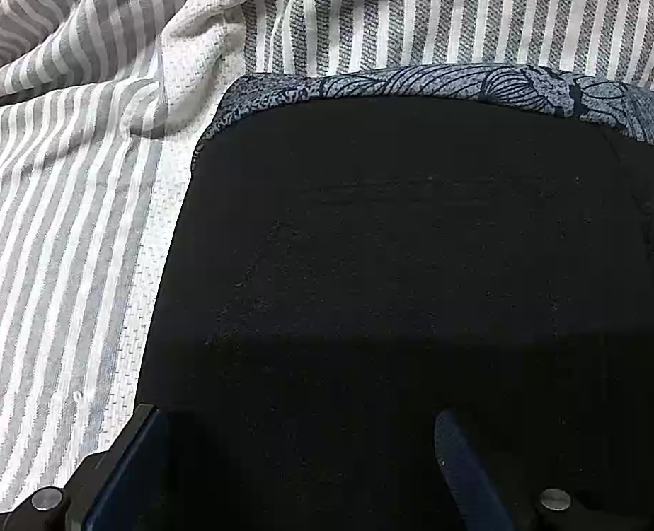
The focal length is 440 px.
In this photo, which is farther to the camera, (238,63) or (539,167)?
(238,63)

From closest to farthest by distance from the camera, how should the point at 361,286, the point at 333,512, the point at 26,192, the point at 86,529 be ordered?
the point at 86,529 → the point at 333,512 → the point at 361,286 → the point at 26,192

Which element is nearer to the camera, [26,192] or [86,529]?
[86,529]

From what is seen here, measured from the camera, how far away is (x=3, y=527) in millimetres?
54

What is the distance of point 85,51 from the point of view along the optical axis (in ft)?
0.789

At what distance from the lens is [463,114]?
0.165m

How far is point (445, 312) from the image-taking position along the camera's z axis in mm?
125

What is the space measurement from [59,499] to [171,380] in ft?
0.185

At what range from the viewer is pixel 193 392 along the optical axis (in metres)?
0.115

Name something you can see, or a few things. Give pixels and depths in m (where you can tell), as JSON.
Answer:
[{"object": "blue-grey printed band", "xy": [475, 85]}, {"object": "striped bedspread", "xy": [1, 266], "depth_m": 0.179}, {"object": "folded pants", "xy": [475, 351], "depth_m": 0.117}]

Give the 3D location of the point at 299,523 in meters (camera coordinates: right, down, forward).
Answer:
(-0.006, 0.065, 0.096)

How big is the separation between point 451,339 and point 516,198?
0.059 m

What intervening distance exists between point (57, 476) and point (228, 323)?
111 mm

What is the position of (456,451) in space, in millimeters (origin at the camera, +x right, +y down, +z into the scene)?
(30, 42, 91)

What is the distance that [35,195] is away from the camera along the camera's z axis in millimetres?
197

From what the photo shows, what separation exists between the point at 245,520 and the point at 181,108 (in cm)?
20.6

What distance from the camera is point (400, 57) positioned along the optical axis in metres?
0.215

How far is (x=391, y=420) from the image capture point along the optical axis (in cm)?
10.9
